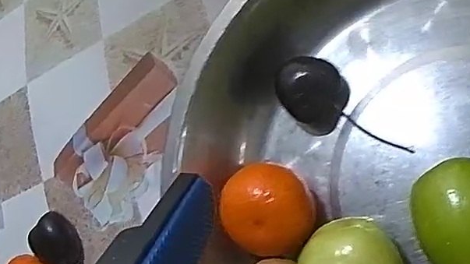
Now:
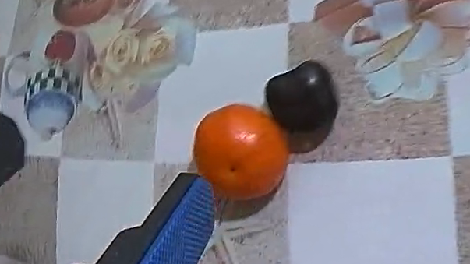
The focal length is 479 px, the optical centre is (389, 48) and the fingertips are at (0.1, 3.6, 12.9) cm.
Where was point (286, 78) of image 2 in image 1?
[34, 231]
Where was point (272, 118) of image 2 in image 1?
[40, 262]
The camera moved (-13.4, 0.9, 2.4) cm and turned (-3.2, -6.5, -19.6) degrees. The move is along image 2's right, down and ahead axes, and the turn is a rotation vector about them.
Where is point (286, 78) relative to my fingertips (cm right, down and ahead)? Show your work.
In image 1: (34, 231)
Lens distortion: too large to triangulate
Depth by eye ≈ 17.3 cm
Right of the camera = (x − centre x) × depth / focal length = (286 − 389) × 17.3 / 479 = -3.7 cm
Down from the camera = (y − centre y) × depth / focal length = (78 − 48) × 17.3 / 479 = 1.1 cm
From the fingertips = (right, down, depth) − fingertips = (-3.7, 1.1, 17.3) − (0.1, 3.6, 12.9) = (-3.8, -2.5, 4.4) cm
Would the fingertips close on that exact spot? no
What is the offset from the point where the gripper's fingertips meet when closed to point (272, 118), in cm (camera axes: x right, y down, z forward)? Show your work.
In image 1: (40, 262)
Lens distortion: too large to triangulate
Depth by eye ≈ 17.7 cm
Right of the camera ≈ -4.5 cm
Down from the camera ≈ 2.7 cm
From the fingertips = (right, down, depth) − fingertips = (-4.5, 2.7, 17.7) − (0.1, 3.6, 12.9) = (-4.6, -0.9, 4.8) cm
Would the fingertips close on that exact spot? no
